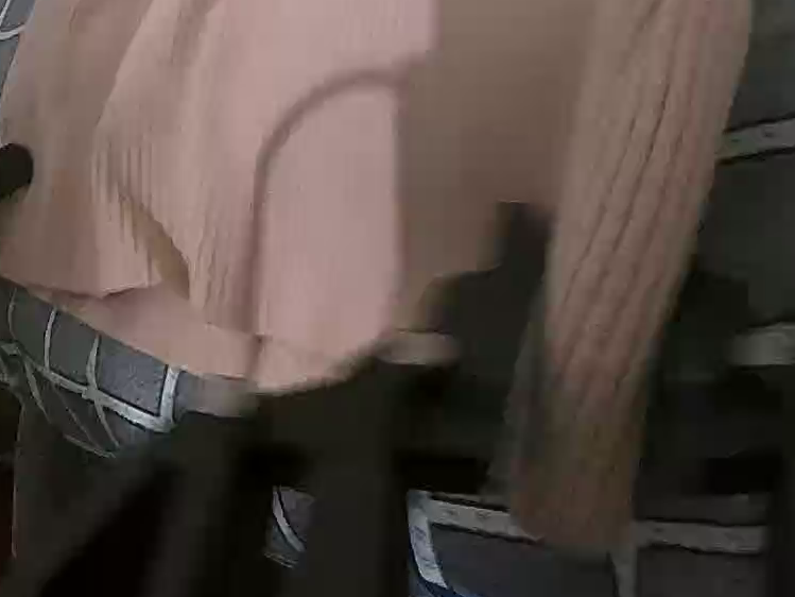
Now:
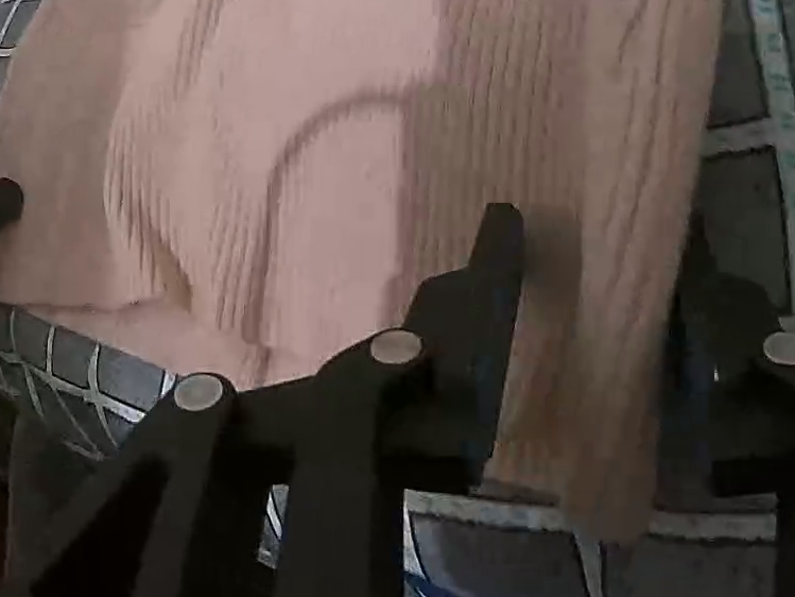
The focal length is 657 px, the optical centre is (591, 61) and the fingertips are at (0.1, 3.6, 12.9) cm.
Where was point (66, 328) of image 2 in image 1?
[67, 315]
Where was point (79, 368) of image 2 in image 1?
[77, 362]
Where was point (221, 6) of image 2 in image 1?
out of view
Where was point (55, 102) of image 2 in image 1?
[53, 84]
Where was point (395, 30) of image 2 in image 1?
[397, 10]
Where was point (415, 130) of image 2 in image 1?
[411, 113]
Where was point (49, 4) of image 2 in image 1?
out of view
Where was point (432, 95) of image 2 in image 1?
[431, 78]
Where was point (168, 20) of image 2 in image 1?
out of view
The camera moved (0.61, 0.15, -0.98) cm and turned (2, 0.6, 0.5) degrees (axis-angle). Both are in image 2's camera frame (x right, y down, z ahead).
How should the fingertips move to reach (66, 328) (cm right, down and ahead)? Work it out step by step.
In image 1: (67, 315)
Lens distortion: too large to triangulate
Depth ≈ 15.0 cm
Right of the camera ≈ -17.2 cm
Down from the camera ≈ 8.8 cm
From the fingertips = (right, down, depth) - fingertips = (-17.2, 8.8, 15.0) - (0.1, 3.6, 12.9) = (-17.3, 5.2, 2.1) cm
Between the fingers? no
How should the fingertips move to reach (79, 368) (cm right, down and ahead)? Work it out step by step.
In image 1: (77, 362)
Lens distortion: too large to triangulate
Depth ≈ 14.4 cm
Right of the camera ≈ -16.3 cm
Down from the camera ≈ 9.8 cm
From the fingertips = (right, down, depth) - fingertips = (-16.3, 9.8, 14.4) - (0.1, 3.6, 12.9) = (-16.4, 6.2, 1.5) cm
Between the fingers? no
